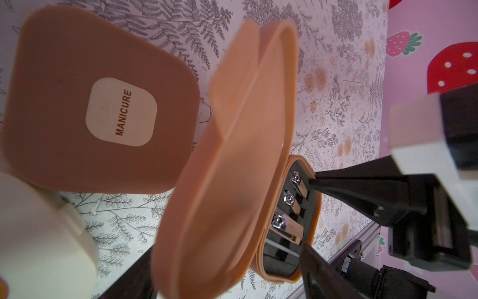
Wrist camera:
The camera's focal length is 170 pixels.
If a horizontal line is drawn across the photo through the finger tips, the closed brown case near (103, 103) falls above it.
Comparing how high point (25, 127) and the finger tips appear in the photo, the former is higher.
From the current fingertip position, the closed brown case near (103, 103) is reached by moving 3.4 inches to the left, 2.6 inches up and 2.0 inches forward.
